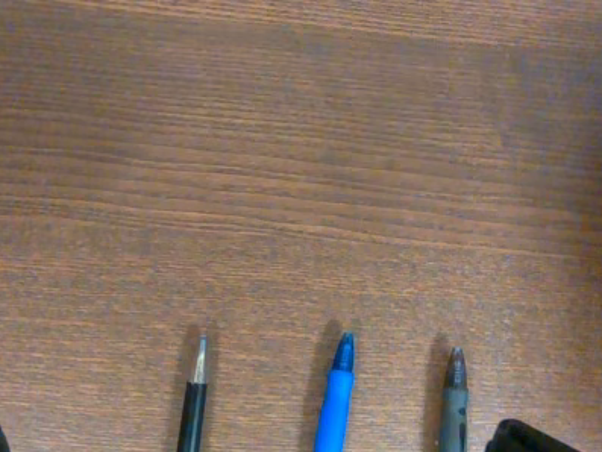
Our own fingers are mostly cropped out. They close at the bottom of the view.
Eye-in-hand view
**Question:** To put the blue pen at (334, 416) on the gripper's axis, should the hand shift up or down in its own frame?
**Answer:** Down.

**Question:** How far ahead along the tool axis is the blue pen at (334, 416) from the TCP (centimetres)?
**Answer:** Approx. 9.0 centimetres.

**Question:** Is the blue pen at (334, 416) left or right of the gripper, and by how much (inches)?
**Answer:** 1.3 inches right.

